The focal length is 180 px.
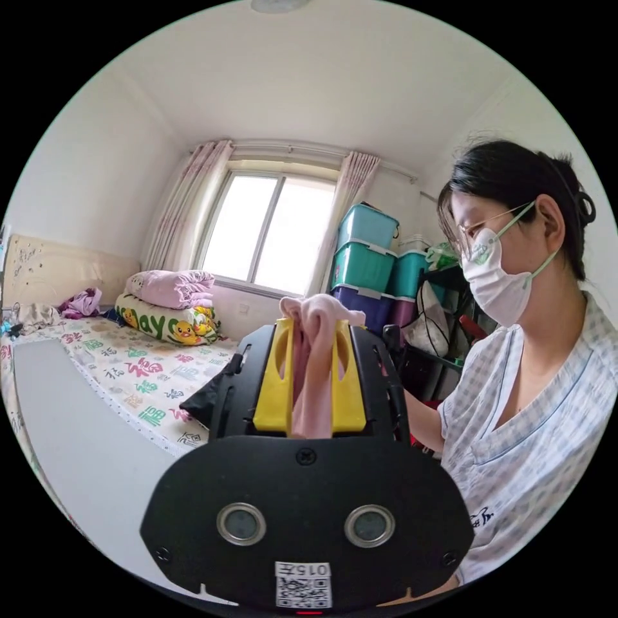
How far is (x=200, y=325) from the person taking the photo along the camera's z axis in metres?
1.330

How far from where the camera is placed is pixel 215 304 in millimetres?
1757

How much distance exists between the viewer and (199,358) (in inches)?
44.71

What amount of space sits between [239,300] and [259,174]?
5.561 ft

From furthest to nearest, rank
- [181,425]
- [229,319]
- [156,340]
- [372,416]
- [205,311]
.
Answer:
[229,319], [205,311], [156,340], [181,425], [372,416]

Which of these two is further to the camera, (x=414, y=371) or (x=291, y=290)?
(x=291, y=290)

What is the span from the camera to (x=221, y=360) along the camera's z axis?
1.226 metres

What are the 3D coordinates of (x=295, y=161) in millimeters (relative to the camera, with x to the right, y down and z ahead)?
(-190, -1818, 1685)

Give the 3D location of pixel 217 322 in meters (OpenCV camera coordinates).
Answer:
(-0.987, 0.069, 1.742)

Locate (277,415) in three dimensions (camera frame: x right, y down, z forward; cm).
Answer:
(-1.3, 3.9, 6.4)

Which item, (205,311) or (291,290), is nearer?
(205,311)

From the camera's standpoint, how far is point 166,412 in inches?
20.36

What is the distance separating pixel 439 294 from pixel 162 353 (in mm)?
2020

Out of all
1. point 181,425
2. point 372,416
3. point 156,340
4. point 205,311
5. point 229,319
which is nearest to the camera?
point 372,416

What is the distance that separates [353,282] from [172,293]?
1.298 m

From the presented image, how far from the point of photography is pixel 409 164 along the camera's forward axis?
5.264 feet

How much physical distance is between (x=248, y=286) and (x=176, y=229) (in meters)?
1.134

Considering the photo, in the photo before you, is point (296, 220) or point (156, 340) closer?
point (156, 340)

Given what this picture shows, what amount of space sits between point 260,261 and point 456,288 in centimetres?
191.4

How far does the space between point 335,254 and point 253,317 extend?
1.004 m

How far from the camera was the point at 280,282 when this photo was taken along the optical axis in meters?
1.986

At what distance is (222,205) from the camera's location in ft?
6.315

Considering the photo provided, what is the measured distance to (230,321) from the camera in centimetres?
179.1
